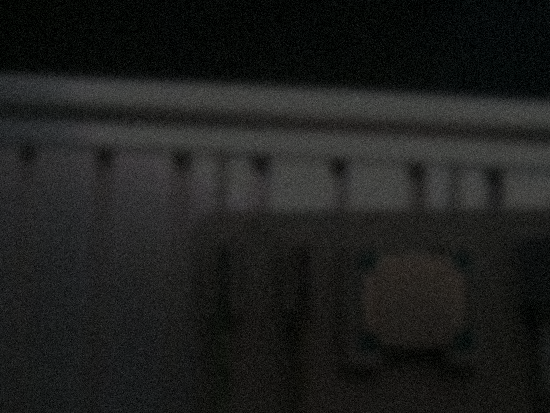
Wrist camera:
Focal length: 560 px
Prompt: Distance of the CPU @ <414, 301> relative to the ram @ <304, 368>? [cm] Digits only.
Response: 6.0

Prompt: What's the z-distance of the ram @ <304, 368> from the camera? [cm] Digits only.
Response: 25.7

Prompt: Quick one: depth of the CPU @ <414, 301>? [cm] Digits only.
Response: 25.7

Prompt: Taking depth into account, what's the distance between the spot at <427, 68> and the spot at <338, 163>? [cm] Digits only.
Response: 99.2

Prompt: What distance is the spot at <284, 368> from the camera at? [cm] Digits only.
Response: 26.5

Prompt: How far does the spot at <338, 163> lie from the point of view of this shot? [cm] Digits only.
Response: 28.9

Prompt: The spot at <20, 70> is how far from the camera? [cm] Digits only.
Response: 116.8

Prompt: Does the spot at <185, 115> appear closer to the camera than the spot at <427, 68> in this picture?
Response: Yes

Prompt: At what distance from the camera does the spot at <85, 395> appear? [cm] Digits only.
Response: 26.7

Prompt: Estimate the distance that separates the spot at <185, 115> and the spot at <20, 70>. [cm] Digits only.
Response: 102.6

